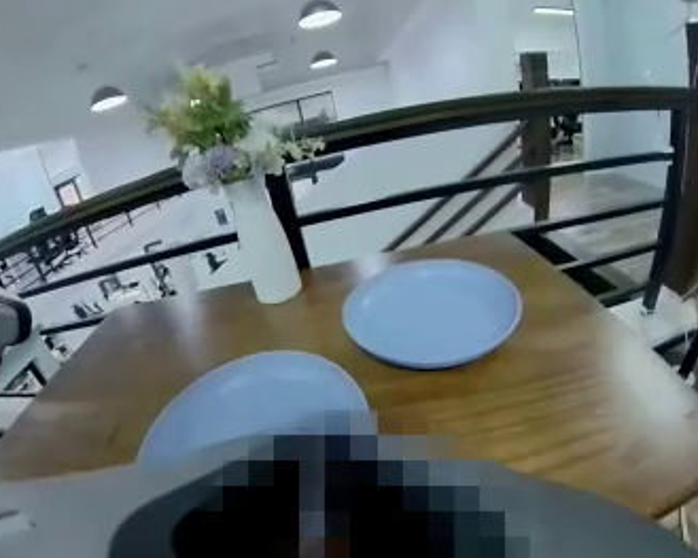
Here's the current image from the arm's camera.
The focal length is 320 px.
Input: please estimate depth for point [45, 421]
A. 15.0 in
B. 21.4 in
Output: A. 15.0 in
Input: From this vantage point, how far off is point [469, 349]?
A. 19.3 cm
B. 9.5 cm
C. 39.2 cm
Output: C. 39.2 cm
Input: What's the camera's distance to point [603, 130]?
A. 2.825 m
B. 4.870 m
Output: A. 2.825 m
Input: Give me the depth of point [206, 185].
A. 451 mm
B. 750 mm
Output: A. 451 mm
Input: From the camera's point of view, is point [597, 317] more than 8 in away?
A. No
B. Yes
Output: B. Yes
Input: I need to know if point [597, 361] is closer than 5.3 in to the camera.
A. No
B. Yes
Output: A. No
